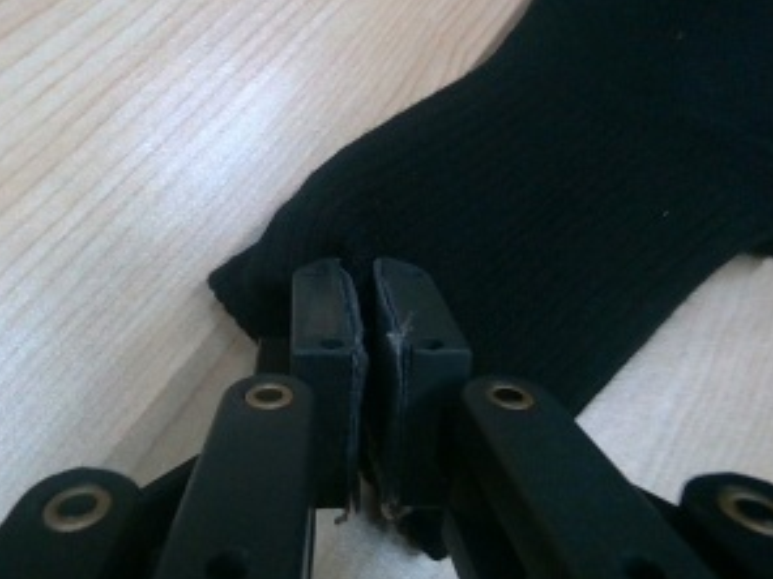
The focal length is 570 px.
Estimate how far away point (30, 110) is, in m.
0.137
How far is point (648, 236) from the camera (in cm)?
13.0
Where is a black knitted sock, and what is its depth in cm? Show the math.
Position in the image: (570, 183)
Endpoints: (471, 73), (670, 311)
Apparent span = sqrt((670 - 471)^2 + (311 - 73)^2) = 310 px
True span: about 7.7 cm
Distance = focal length * true span / apparent span = 570 * 7.7 / 310 = 14.2 cm
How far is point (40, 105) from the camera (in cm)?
13.8
